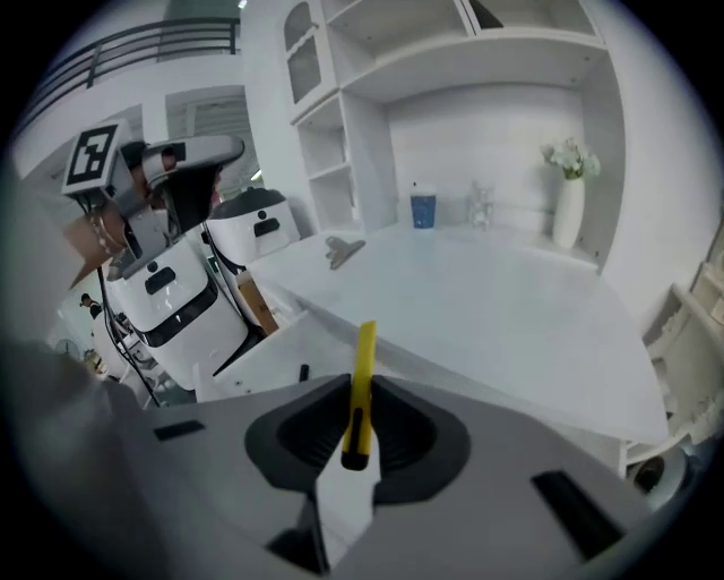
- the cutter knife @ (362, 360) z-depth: 10.9 centimeters.
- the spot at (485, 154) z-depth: 39.0 centimeters.
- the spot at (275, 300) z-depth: 48.2 centimeters.
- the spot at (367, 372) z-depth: 10.5 centimeters.
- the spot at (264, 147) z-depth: 108.8 centimeters.
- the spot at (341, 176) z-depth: 73.7 centimeters.
